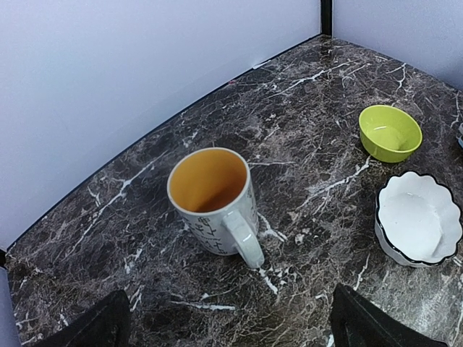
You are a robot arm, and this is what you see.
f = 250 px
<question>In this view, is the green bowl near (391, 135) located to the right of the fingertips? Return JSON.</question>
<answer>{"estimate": true}</answer>
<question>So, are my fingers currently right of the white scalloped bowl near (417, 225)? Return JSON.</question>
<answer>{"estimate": false}</answer>
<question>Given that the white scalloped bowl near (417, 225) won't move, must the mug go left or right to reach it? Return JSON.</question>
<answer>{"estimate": "right"}</answer>
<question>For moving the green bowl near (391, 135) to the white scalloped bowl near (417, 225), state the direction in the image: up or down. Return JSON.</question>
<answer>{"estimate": "down"}</answer>
